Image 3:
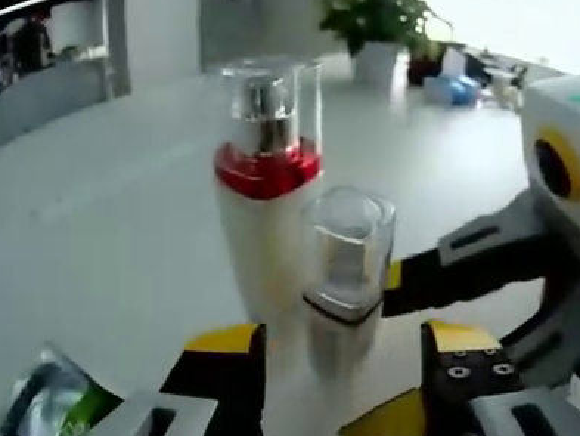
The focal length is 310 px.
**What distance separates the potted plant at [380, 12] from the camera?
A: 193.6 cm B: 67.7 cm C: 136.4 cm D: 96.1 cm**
B

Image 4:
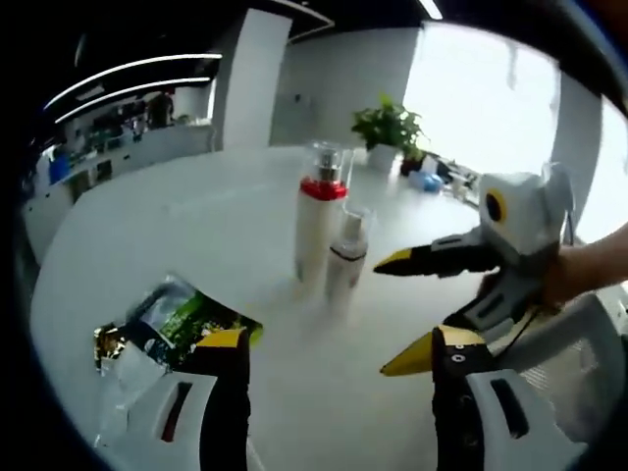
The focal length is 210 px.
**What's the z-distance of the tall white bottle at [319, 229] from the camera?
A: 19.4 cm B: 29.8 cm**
A

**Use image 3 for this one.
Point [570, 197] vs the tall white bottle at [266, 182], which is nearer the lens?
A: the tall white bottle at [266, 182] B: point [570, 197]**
B

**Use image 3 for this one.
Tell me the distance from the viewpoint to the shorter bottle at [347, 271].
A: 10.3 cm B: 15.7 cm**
A

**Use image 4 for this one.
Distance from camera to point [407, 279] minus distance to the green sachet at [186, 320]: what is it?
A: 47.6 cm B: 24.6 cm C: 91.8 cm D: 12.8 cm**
D

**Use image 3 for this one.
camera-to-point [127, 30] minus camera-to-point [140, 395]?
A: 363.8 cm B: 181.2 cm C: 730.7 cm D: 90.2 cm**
B

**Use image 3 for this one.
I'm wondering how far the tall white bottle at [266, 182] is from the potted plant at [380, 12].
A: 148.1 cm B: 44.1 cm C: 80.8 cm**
C

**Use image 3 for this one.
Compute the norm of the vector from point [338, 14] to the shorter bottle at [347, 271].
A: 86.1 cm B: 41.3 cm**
A

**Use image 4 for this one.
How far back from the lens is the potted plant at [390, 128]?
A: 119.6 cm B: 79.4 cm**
B

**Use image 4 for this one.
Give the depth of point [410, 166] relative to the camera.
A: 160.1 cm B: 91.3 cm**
B

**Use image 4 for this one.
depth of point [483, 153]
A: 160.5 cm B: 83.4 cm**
A

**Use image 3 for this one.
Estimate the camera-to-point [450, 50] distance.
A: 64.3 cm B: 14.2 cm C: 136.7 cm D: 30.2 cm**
A

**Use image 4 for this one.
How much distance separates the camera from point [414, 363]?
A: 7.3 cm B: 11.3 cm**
B

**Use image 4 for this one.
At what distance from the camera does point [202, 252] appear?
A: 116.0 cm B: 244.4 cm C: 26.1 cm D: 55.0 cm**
C

